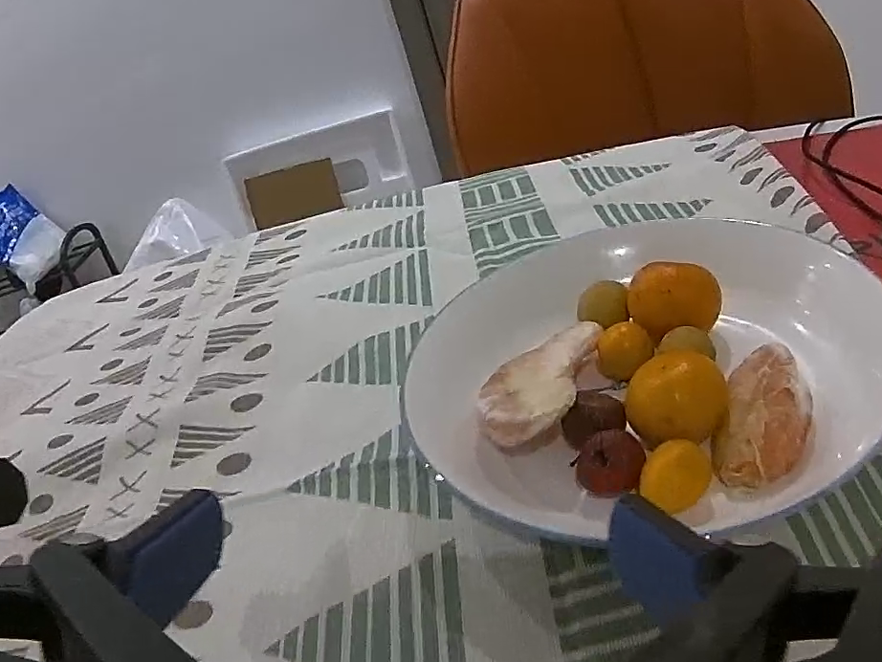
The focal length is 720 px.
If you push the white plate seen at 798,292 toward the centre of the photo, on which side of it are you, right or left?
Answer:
right
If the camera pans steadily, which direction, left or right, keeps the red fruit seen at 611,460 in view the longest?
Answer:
right
